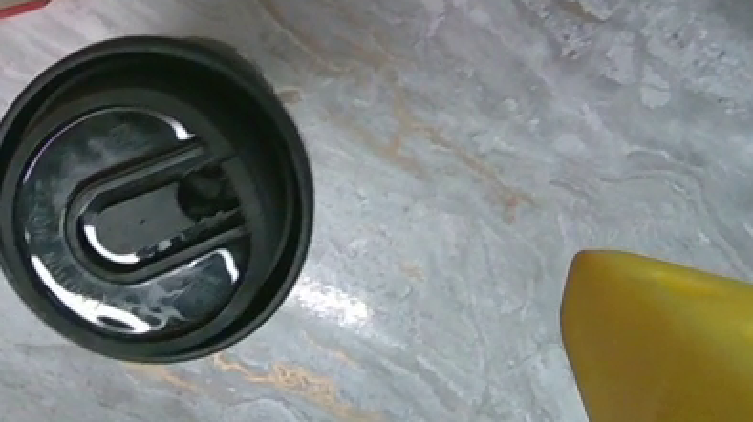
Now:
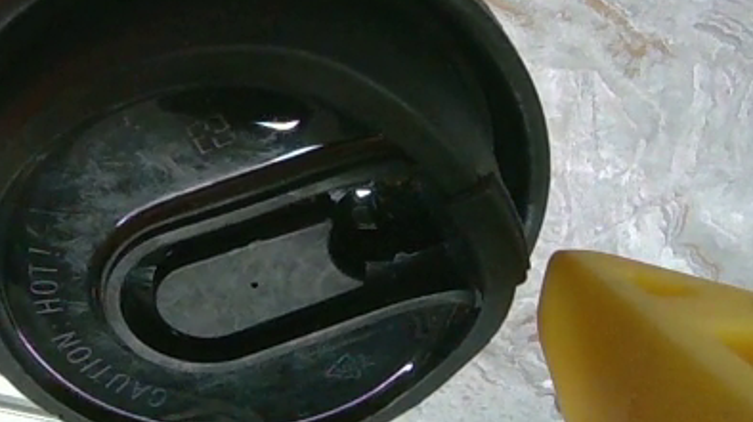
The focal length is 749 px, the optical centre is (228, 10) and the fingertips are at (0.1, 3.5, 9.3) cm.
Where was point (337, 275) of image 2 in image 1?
[182, 216]
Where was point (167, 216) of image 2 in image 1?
[101, 177]
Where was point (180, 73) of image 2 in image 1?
[109, 101]
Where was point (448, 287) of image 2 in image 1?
[235, 226]
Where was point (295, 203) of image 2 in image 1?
[160, 171]
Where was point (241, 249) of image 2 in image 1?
[136, 198]
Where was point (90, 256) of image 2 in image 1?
[65, 201]
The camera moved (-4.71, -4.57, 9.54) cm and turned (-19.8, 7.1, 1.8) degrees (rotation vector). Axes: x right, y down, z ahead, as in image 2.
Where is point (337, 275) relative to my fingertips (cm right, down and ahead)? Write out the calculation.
In image 1: (182, 216)
Lens distortion: small
With the camera's turn undone = (182, 216) rotated by (19.8, -7.1, -1.8) degrees = (92, -44)
Disparity in y = -44 - 275 = -319 px
Pixels from centre = -44 - 10 = -54 px
Depth = (focal length × move down - pixels from centre × move ahead) / disparity = (749 × (-4.57) - (-54) × 9.54) / (-319) = (-3422.93 - (-515.16)) / (-319) = -2907.77 / (-319) = 9.1 cm
Right of the camera = (x - centre x) × depth / focal length = (337 - 228) × 9.1 / 749 = 1.3 cm
Down from the camera = (y - centre y) × depth / focal length = (275 - 10) × 9.1 / 749 = 3.2 cm
From the fingertips = (right, down, depth) - fingertips = (1.3, 3.2, 9.1) - (0.1, 3.5, 9.3) = (1.2, -0.3, -0.2) cm
Between the fingers? yes
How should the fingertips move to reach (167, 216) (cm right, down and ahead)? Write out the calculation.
In image 1: (101, 177)
Lens distortion: small
With the camera's turn undone = (101, 177) rotated by (19.8, -7.1, -1.8) degrees = (7, -79)
Disparity in y = -79 - 216 = -295 px
Pixels from centre = -79 - 10 = -89 px
Depth = (focal length × move down - pixels from centre × move ahead) / disparity = (749 × (-4.57) - (-89) × 9.54) / (-295) = (-3422.93 - (-849.06)) / (-295) = -2573.87 / (-295) = 8.7 cm
Right of the camera = (x - centre x) × depth / focal length = (167 - 228) × 8.7 / 749 = -0.7 cm
Down from the camera = (y - centre y) × depth / focal length = (216 - 10) × 8.7 / 749 = 2.4 cm
From the fingertips = (right, down, depth) - fingertips = (-0.7, 2.4, 8.7) - (0.1, 3.5, 9.3) = (-0.8, -1.1, -0.6) cm
Between the fingers? maybe
